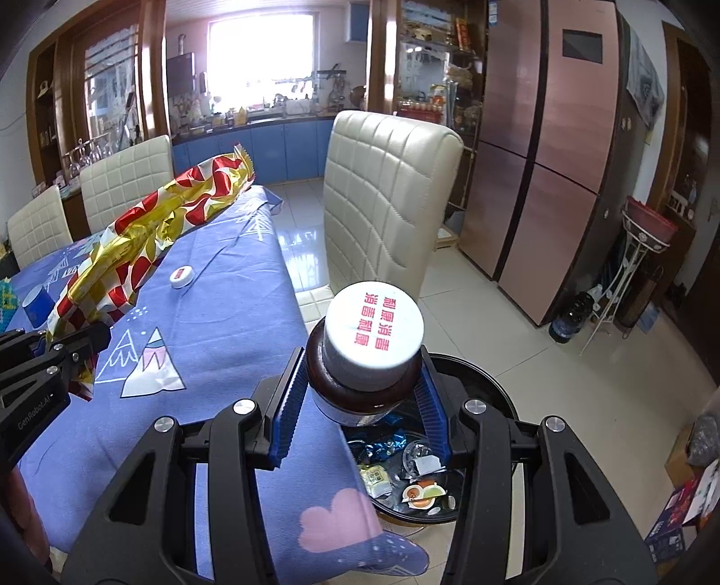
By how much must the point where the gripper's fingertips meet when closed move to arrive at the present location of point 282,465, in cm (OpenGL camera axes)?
(-6.2, -10.4, -5.4)

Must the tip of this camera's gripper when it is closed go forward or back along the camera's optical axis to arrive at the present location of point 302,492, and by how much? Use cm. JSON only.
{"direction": "forward", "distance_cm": 3.8}

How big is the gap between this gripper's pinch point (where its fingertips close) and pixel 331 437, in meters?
0.127

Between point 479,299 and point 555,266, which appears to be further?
point 479,299

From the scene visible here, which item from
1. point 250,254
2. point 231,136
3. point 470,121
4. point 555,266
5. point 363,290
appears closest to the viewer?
point 363,290

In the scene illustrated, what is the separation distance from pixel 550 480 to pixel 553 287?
147.0 cm

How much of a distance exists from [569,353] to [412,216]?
1.449 metres

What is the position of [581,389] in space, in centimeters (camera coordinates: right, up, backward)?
(112.1, -50.8, -99.5)

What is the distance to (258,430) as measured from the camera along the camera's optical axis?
0.067 meters

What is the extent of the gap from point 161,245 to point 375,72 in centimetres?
206.0

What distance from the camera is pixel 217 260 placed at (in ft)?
1.323

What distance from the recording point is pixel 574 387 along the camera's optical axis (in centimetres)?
101.0

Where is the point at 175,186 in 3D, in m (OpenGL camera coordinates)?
(-0.113, 0.063, -0.135)

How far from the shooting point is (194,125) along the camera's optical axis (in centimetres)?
256.0

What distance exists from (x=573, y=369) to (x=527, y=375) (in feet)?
1.078

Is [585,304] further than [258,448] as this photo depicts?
Yes

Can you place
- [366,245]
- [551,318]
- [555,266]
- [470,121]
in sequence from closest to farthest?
[366,245], [555,266], [551,318], [470,121]

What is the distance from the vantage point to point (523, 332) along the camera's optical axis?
1310mm

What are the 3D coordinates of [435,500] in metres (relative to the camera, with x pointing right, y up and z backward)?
(0.138, -0.382, -0.382)

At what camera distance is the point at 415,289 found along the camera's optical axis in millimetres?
414

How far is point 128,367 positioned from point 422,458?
458mm

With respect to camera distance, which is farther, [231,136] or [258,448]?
[231,136]

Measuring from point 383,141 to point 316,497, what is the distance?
18.44 inches

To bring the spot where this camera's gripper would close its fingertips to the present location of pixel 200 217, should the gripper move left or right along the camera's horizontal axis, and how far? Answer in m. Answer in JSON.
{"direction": "left", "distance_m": 0.081}

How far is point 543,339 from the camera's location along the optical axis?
4.153ft

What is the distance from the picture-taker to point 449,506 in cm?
37.0

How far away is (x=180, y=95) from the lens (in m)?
2.233
